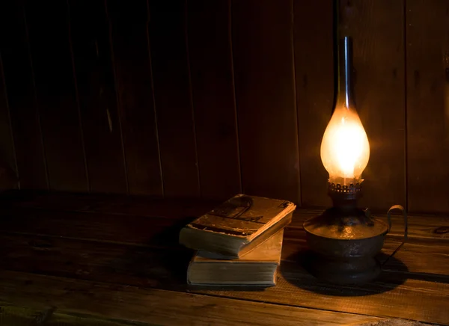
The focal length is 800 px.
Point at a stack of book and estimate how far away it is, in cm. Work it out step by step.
Location: (238, 242)
Edges: (187, 271), (295, 208)
Size in the image = √((295 - 187)² + (271 - 208)²) = 125 px
Actual size ≈ 17.7 cm
Distance from the camera = focal length × actual size / size in the image = 800 × 17.7 / 125 = 113.3 cm
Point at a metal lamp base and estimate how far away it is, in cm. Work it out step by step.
Location: (344, 240)
Edges: (343, 283), (346, 187)
Size in the image = √((346 - 343)² + (283 - 187)²) = 96 px
Actual size ≈ 13.3 cm
Distance from the camera = focal length × actual size / size in the image = 800 × 13.3 / 96 = 110.8 cm
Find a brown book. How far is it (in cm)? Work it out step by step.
Location: (238, 226)
Edges: (179, 242), (295, 208)
Size in the image = √((295 - 179)² + (242 - 208)²) = 121 px
Actual size ≈ 17.5 cm
Distance from the camera = focal length × actual size / size in the image = 800 × 17.5 / 121 = 115.7 cm
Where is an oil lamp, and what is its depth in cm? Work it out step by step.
Location: (344, 220)
Edges: (344, 37), (344, 281)
Size in the image = 281 - 37 = 244 px
Actual size ≈ 34.0 cm
Distance from the camera = focal length × actual size / size in the image = 800 × 34.0 / 244 = 111.5 cm
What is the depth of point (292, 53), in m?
1.40
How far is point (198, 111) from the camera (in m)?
1.50
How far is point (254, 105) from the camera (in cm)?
145.0
